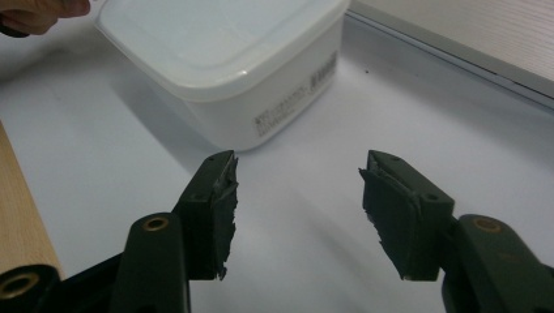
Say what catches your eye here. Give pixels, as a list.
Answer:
- container (222, 59)

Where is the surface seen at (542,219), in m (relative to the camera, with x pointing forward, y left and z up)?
(0.135, -0.127, -0.030)

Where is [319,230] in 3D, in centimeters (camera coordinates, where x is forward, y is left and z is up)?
(14.8, -2.2, -3.9)

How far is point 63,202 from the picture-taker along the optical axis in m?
0.18

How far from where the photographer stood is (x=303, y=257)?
14.2cm

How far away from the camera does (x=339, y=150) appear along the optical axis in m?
0.17

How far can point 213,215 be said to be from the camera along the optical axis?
69 mm

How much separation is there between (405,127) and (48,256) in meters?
0.22

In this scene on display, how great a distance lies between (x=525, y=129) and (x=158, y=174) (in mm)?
218

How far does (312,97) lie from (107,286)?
154 mm

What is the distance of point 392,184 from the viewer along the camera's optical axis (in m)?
0.08

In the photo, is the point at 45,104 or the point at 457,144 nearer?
the point at 457,144

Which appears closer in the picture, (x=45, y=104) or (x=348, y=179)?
(x=348, y=179)

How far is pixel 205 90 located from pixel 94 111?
0.476 feet

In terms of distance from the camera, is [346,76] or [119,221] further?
[346,76]

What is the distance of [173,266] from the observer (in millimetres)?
54

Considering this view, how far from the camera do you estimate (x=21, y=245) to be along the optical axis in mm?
166

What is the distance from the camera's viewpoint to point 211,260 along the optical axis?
0.07 meters
